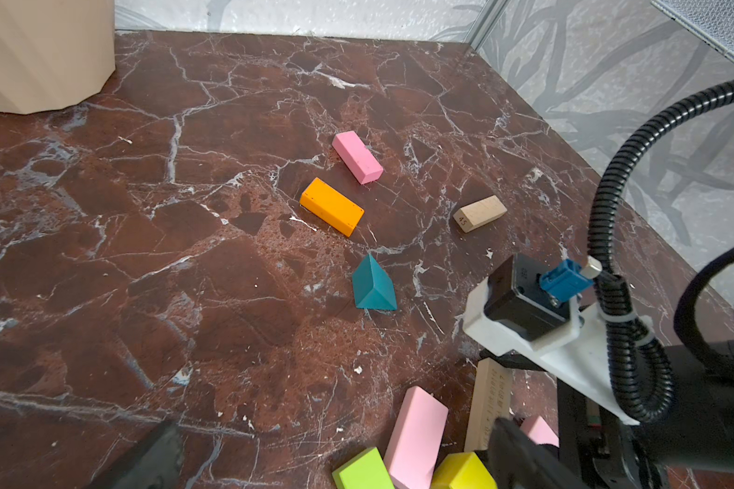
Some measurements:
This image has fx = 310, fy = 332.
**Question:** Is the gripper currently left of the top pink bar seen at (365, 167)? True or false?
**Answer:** true

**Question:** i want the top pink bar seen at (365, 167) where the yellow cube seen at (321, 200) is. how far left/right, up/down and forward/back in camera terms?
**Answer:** left 46 mm; down 42 mm; back 47 mm

